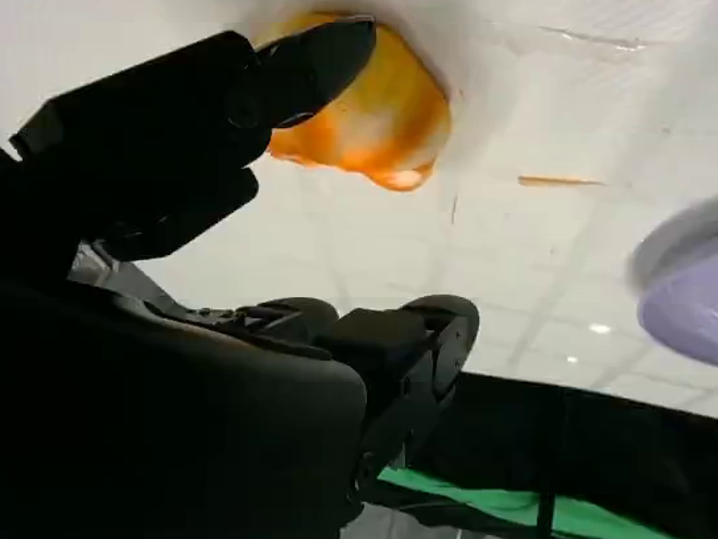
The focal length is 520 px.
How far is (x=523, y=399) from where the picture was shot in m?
0.90

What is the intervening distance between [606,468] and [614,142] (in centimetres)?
77.6

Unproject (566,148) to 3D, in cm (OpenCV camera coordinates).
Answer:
(9.8, -5.7, 24.0)

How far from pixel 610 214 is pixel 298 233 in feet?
0.73

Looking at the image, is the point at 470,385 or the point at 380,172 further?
the point at 470,385

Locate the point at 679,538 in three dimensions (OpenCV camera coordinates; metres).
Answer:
(0.504, 0.425, 0.797)

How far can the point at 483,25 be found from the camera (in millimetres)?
194

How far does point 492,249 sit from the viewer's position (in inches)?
13.49

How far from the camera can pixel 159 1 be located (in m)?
0.23

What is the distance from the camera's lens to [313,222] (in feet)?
1.24

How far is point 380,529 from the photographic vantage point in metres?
1.90

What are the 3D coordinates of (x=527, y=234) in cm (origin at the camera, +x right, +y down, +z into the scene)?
(10.4, -2.2, 31.6)

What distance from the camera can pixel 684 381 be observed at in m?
0.46

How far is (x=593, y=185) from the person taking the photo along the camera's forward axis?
25.7 cm

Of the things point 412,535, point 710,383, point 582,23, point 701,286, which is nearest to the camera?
point 582,23

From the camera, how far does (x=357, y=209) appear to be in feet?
1.13

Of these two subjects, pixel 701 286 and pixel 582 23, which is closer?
pixel 582 23

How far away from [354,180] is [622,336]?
26.2 cm

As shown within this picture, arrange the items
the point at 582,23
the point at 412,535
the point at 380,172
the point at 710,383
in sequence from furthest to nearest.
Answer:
the point at 412,535 → the point at 710,383 → the point at 380,172 → the point at 582,23

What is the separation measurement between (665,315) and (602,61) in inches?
7.91

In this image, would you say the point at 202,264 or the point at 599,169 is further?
the point at 202,264

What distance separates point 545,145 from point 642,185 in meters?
0.05

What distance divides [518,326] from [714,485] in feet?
2.10
